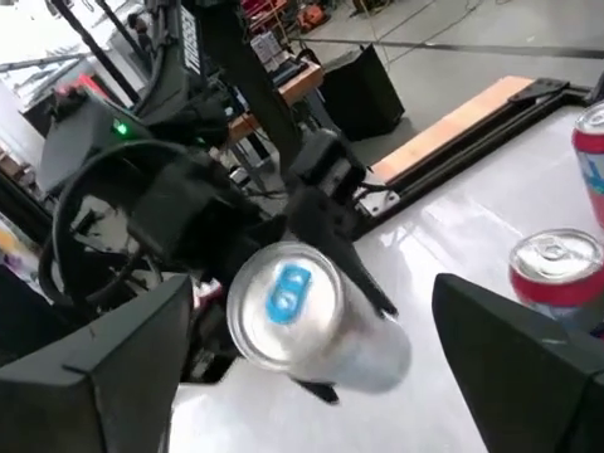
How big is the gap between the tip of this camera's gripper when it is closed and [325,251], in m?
0.13

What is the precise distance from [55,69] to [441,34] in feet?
11.85

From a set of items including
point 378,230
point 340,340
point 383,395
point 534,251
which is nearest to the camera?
point 340,340

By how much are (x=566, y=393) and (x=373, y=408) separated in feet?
1.27

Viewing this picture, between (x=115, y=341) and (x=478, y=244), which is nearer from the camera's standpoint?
(x=115, y=341)

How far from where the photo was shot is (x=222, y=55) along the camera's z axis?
0.50 m

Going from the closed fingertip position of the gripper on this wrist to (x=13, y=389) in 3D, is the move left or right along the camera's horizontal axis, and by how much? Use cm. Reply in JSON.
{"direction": "left", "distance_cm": 3.2}

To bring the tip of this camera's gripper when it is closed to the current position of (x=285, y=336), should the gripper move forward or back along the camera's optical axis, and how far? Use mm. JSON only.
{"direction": "forward", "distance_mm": 50}

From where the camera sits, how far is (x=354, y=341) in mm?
172

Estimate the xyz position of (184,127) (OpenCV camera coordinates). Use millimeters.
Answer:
(-84, -71, 288)

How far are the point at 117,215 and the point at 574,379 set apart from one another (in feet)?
0.82

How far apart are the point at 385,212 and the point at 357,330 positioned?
19.17 inches

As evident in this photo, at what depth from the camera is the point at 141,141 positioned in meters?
0.24

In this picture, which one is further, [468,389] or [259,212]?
[259,212]

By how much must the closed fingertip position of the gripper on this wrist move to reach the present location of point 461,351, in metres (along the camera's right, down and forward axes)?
(0.033, 0.011, -0.011)

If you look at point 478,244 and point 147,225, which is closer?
point 147,225

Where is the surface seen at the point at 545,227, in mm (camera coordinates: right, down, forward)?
(273, 1, 474)

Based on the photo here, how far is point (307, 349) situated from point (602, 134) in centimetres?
34.3

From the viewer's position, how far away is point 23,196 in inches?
21.41

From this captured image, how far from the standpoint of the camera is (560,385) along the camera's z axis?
0.07 meters

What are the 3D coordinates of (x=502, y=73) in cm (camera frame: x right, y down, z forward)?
(122.7, -93.7, 256.4)

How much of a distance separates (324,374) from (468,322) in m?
0.09

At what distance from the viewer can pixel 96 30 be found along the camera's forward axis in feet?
9.73

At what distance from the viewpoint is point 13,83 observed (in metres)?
3.64

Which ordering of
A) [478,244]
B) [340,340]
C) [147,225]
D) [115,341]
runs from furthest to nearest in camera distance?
[478,244] → [147,225] → [340,340] → [115,341]

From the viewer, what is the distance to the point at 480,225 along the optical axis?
0.53m

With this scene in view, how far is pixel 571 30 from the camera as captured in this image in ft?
8.22
